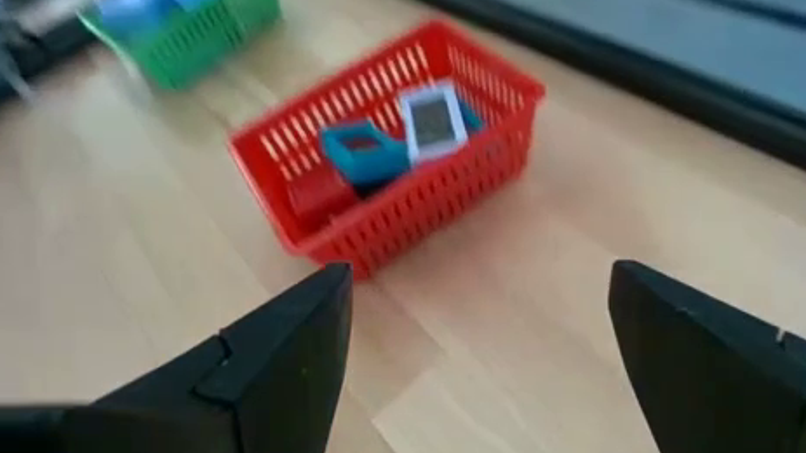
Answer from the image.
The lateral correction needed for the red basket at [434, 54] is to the left.
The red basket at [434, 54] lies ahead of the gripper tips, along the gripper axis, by 27 cm.
